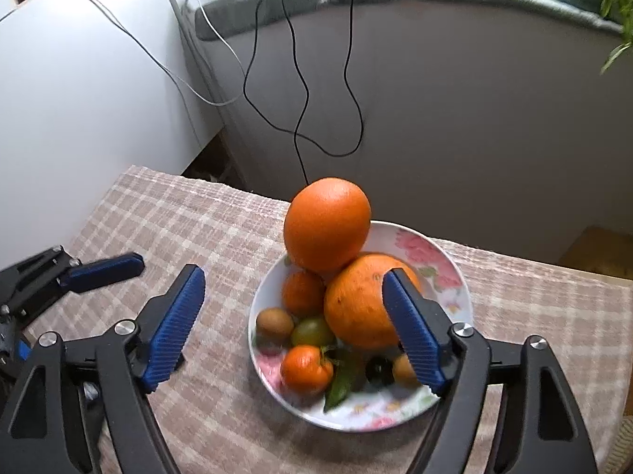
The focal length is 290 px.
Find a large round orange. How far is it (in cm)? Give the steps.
Location: (327, 221)
Edges: (309, 270), (344, 180)
Size in pixels = sqrt((344 - 309)^2 + (270 - 180)^2) = 97 px
Actual size: about 7.2 cm
Depth = focal length * actual size / size in pixels = 290 * 7.2 / 97 = 21.5 cm
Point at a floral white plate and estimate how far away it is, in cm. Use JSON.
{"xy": [371, 409], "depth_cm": 15.6}
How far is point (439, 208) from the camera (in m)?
0.609
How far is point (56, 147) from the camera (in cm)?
37.0
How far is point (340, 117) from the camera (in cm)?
54.9
